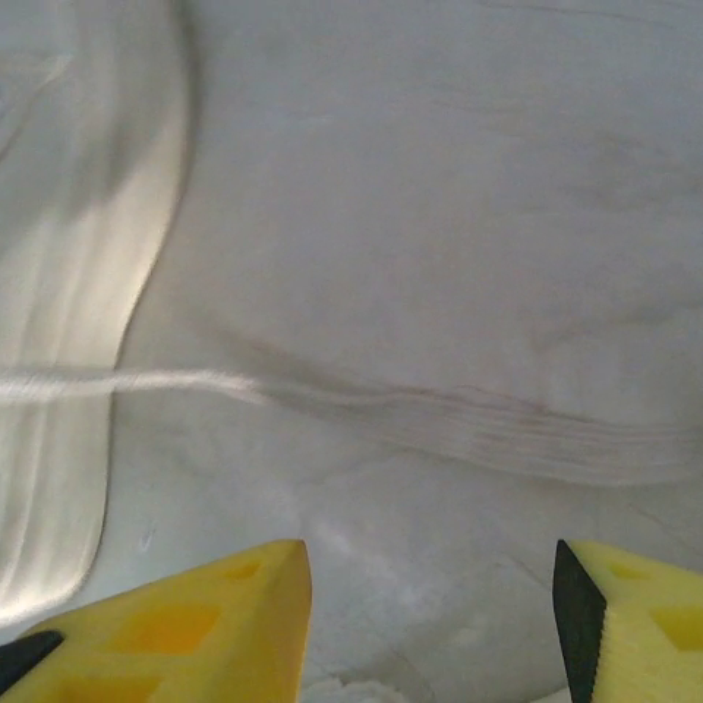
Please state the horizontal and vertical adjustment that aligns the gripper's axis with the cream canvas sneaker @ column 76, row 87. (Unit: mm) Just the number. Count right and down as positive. (-107, -69)
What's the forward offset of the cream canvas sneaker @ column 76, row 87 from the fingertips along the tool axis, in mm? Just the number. 122
